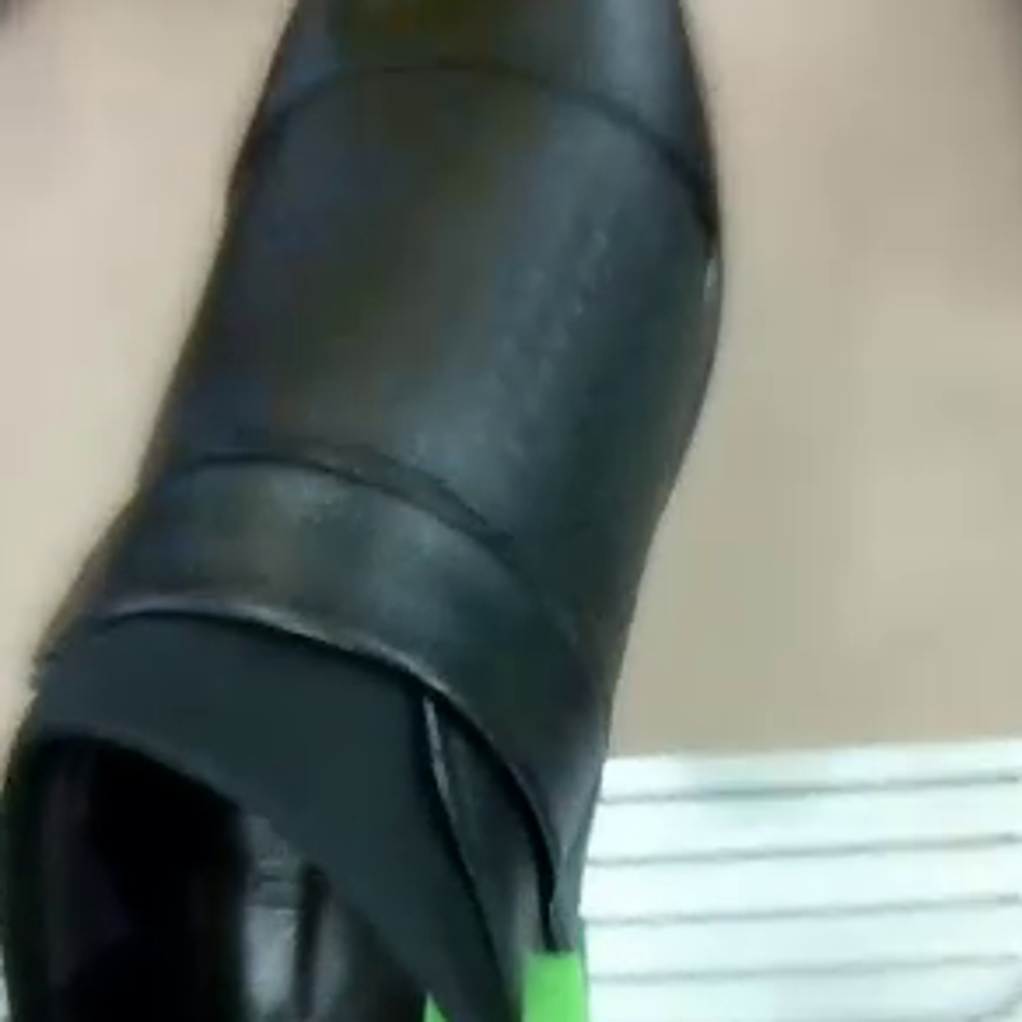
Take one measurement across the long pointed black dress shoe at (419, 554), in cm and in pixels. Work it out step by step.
Actual size: about 6.5 cm
Edges: (139, 486), (632, 607)
Size in the image = sqrt((632 - 139)^2 + (607 - 486)^2) = 508 px
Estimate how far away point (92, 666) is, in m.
0.134
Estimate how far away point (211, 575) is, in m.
0.135
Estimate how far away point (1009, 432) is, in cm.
41.3
